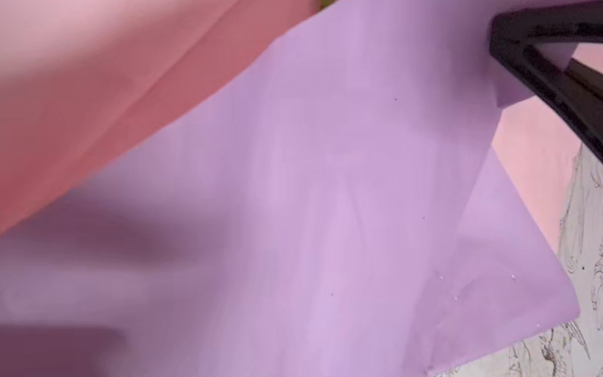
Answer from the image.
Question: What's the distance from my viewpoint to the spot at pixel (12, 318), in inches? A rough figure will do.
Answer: about 4in

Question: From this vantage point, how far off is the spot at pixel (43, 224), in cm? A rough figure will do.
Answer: about 12cm

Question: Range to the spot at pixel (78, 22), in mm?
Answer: about 116mm

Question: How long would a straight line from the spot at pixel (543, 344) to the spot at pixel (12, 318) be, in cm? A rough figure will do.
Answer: about 34cm

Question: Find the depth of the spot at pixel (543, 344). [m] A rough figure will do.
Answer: about 0.36m

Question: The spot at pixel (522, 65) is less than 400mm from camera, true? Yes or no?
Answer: yes

